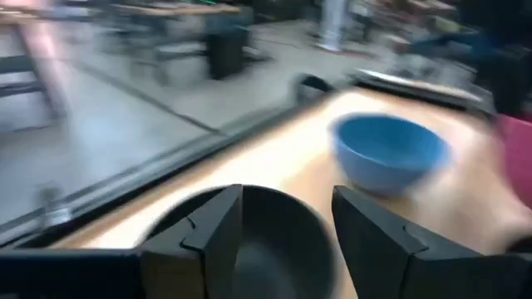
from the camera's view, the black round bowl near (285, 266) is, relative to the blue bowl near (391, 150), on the left.
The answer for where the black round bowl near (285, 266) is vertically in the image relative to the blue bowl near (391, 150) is down.
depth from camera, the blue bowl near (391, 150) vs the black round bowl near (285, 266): farther
